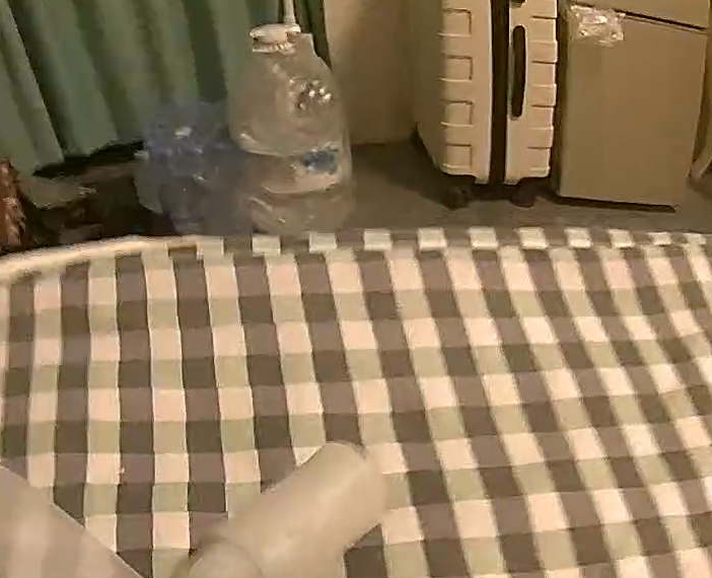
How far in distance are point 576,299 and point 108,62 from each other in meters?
1.822

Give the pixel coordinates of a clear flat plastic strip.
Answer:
(25,547)

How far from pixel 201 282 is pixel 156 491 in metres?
0.077

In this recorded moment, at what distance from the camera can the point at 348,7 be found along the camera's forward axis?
1637 millimetres

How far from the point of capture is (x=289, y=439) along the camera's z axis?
0.544ft

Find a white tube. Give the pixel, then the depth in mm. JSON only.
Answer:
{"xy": [288, 516], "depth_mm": 135}

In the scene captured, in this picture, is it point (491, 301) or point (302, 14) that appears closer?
point (491, 301)

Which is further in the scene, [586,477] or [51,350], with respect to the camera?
[51,350]

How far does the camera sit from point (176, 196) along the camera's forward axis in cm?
136.6

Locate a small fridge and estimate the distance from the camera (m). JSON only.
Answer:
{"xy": [633, 40], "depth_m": 1.303}

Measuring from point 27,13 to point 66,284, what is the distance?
1.754 metres

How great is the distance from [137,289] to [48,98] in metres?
1.816

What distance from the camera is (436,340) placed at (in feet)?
0.635

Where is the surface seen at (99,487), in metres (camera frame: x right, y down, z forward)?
(-0.068, 0.053, 0.151)

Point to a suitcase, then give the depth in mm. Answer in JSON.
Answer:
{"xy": [481, 60], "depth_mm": 1341}

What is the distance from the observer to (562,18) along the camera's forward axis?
1300mm

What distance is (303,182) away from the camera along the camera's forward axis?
4.404ft

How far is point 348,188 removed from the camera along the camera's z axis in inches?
56.69

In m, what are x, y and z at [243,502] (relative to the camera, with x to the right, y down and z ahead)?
(-0.028, 0.054, 0.150)

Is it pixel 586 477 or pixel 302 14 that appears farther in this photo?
pixel 302 14

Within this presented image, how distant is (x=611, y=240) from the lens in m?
0.227
